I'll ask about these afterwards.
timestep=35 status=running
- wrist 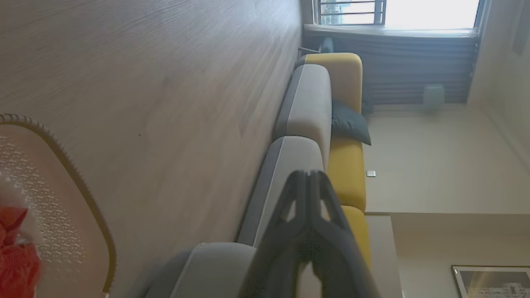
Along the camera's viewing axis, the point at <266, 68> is one hundred ninety-seven centimetres out.
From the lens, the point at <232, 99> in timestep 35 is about one hundred forty-four centimetres away.
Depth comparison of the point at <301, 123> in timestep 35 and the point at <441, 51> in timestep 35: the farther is the point at <441, 51> in timestep 35.
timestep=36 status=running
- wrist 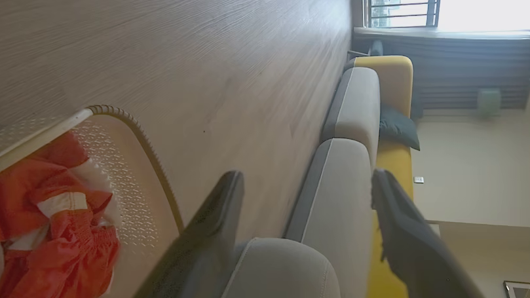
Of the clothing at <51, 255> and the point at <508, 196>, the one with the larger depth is the point at <508, 196>.
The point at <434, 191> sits two hundred fifty-seven centimetres from the camera.
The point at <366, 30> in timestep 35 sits three hundred forty-seven centimetres from the camera.
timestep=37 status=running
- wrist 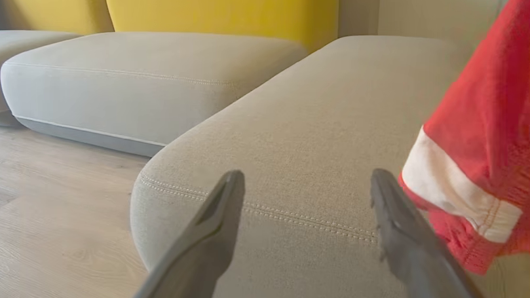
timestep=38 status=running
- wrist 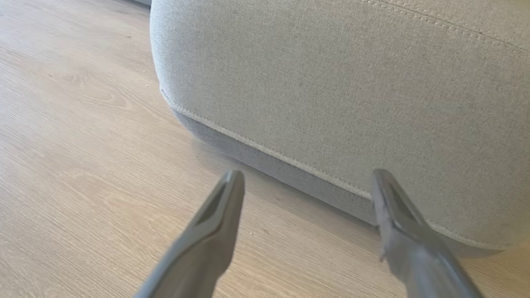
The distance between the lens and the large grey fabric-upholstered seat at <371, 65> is thirty-one centimetres.
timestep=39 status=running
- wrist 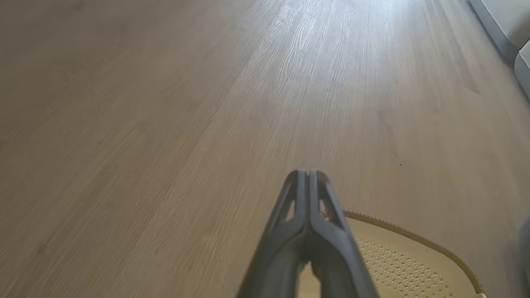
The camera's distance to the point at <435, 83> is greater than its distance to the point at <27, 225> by sixty-four centimetres.
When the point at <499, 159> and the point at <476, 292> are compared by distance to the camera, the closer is the point at <476, 292>.
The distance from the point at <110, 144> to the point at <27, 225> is eighteen centimetres.
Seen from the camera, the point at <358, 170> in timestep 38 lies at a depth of thirty-eight centimetres.
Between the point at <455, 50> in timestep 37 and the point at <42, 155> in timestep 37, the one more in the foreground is the point at <455, 50> in timestep 37.
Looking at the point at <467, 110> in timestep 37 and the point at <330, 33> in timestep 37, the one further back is the point at <330, 33> in timestep 37.
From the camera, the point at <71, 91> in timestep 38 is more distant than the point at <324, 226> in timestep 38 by twenty-one centimetres.
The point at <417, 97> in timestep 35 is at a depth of three hundred seventy centimetres.
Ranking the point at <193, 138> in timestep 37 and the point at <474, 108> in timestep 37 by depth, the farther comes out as the point at <193, 138> in timestep 37.
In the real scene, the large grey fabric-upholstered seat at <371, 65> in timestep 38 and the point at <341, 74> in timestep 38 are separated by three centimetres, point to point.
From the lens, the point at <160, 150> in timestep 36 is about seventy centimetres away.
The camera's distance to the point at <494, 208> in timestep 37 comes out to sixteen centimetres.
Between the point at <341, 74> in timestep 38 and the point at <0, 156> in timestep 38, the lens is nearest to the point at <341, 74> in timestep 38.
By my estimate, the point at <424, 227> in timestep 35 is two hundred fifty-two centimetres from the camera.
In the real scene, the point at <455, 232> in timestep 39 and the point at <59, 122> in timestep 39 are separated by eighty-six centimetres, point to point.
